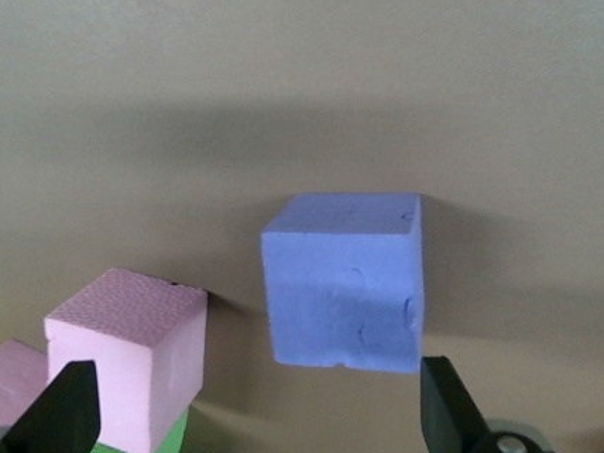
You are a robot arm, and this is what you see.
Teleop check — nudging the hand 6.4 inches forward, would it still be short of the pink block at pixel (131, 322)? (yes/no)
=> no
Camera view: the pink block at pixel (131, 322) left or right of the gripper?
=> left
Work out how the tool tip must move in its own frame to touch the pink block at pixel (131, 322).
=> left by 2.6 inches, down by 1.0 inches, forward by 3.7 inches
